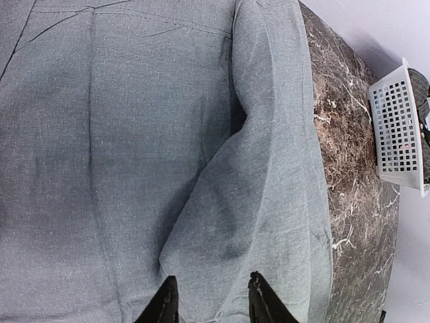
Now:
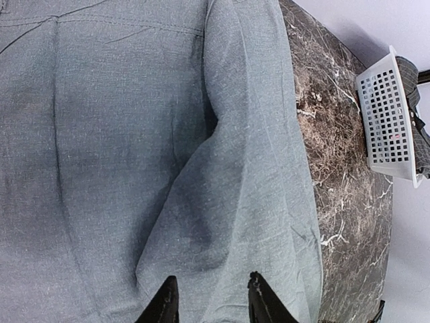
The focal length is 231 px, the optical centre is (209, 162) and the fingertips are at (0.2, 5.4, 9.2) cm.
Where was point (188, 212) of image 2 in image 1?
[214, 202]
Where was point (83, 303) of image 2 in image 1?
[104, 290]
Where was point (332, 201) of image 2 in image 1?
[342, 205]
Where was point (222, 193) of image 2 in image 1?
[248, 182]
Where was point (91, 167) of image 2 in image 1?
[123, 155]
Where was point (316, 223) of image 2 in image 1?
[329, 224]
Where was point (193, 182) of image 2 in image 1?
[221, 172]
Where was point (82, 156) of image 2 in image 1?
[115, 143]
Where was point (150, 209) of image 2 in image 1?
[177, 199]
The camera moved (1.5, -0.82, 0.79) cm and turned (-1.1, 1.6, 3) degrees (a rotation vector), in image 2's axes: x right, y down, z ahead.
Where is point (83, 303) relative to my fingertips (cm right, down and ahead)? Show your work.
Match in image 1: (104, 290)
Lens distortion: too large to triangulate
Estimated depth ≈ 11.8 cm
Right of the camera ≈ -8.4 cm
Down from the camera ≈ 9.4 cm
Offset = (right, down, depth) - fingertips = (-8.4, 9.4, 11.8) - (0.2, 5.4, 9.2) = (-8.6, 4.0, 2.6) cm
Between the fingers? no
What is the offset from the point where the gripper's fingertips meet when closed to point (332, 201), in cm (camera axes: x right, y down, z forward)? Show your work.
Match in image 1: (342, 205)
Lens distortion: too large to triangulate
Estimated depth ≈ 29.0 cm
Right of the camera ≈ 17.3 cm
Down from the camera ≈ 5.5 cm
Offset = (right, down, depth) - fingertips = (17.3, 5.5, 29.0) - (0.2, 5.4, 9.2) = (17.1, 0.1, 19.8) cm
Between the fingers? no
